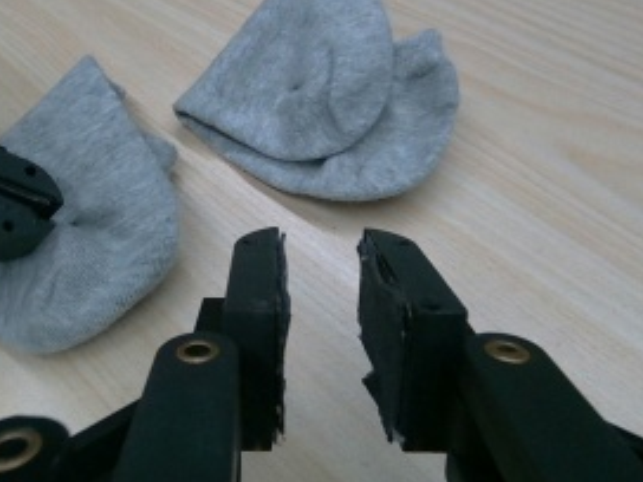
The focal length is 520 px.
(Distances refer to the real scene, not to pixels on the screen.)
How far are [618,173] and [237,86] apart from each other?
5.26 inches

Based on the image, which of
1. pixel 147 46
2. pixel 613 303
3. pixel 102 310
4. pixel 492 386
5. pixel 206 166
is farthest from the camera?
pixel 147 46

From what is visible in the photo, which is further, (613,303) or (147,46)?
(147,46)

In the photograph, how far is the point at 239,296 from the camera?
7.7 cm

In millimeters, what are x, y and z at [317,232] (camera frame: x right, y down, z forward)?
(-2, -3, 165)

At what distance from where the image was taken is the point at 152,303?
15.0 centimetres

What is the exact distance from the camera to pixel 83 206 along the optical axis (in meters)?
0.147

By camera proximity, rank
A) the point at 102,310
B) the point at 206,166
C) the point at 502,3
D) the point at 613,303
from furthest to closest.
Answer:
1. the point at 502,3
2. the point at 206,166
3. the point at 613,303
4. the point at 102,310

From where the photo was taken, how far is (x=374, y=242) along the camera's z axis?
0.096m

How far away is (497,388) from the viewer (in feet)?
0.210

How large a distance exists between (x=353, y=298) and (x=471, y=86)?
0.340 ft

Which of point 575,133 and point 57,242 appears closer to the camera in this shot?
point 57,242

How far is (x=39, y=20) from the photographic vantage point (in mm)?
219

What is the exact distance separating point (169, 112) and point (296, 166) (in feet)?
0.193

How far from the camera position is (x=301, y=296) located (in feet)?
0.503

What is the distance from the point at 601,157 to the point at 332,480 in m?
0.142

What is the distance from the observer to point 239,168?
17.8 cm

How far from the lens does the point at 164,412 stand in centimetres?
5.7

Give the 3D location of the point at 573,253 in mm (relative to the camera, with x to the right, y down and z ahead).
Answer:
(77, 4, 165)

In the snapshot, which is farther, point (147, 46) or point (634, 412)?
point (147, 46)

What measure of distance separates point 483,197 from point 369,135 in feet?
0.141

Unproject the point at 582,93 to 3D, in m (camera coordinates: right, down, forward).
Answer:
(0.099, -0.056, 0.204)
